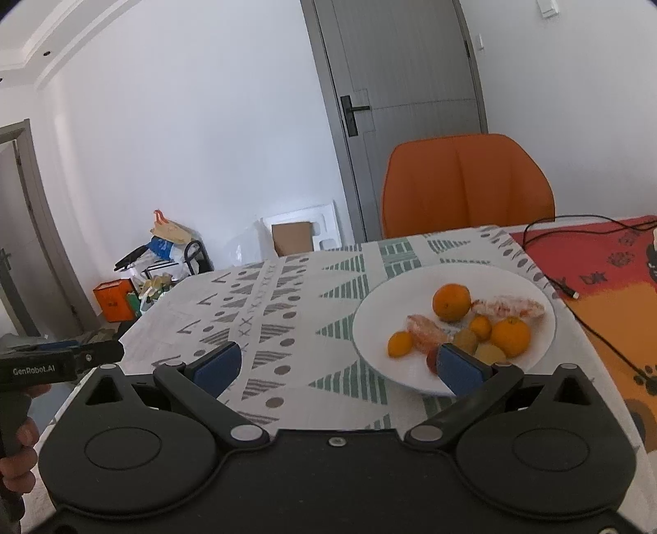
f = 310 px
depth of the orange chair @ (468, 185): 75.1 cm
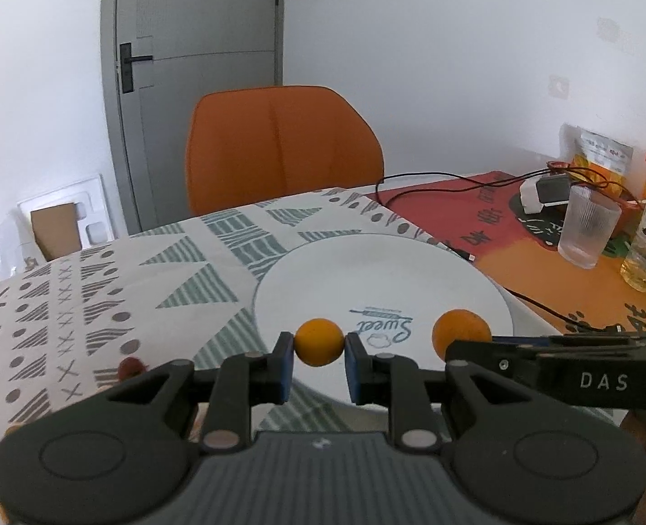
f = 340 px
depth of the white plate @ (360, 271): 32.3 cm
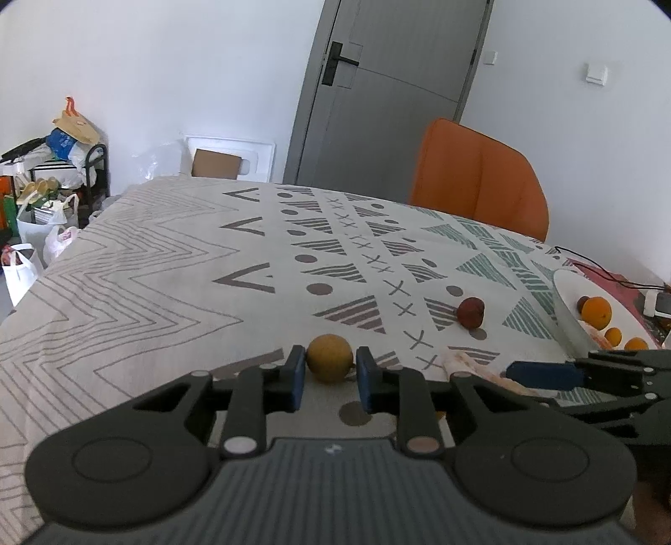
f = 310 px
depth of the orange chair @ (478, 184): 73.3 cm
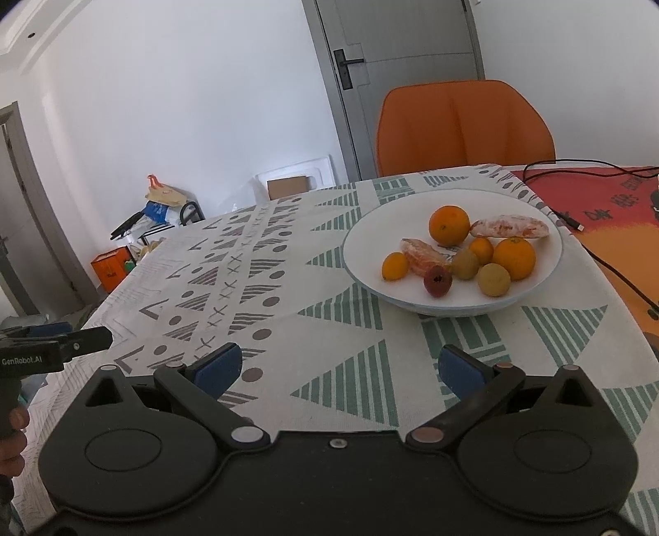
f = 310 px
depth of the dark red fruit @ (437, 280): 24.2 cm
